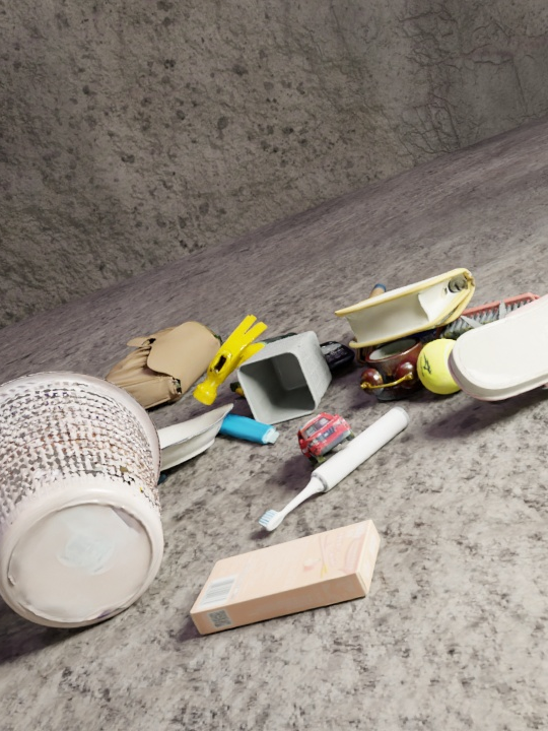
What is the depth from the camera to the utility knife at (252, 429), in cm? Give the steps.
Edge pixels: (221, 423), (278, 436)
True size parallel to the image plane: about 7.6 cm
Apparent size = sqrt((278 - 221)^2 + (436 - 423)^2) = 58 px
Focal length: about 930 px
Distance = focal length * true size / apparent size = 930 * 7.6 / 58 = 121.9 cm
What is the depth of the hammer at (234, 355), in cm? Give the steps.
Edge pixels: (263, 322), (195, 399)
True size parallel to the image plane: about 15.1 cm
Apparent size = sqrt((263 - 195)^2 + (399 - 322)^2) = 103 px
Distance = focal length * true size / apparent size = 930 * 15.1 / 103 = 136.3 cm
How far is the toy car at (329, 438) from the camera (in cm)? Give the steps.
Edge pixels: (302, 451), (345, 419)
True size parallel to the image plane: about 6.0 cm
Apparent size = sqrt((345 - 302)^2 + (451 - 419)^2) = 54 px
Distance = focal length * true size / apparent size = 930 * 6.0 / 54 = 103.3 cm
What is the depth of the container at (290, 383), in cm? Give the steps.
Edge pixels: (244, 396), (327, 364)
True size parallel to the image plane: about 12.1 cm
Apparent size = sqrt((327 - 244)^2 + (396 - 364)^2) = 89 px
Distance = focal length * true size / apparent size = 930 * 12.1 / 89 = 126.4 cm
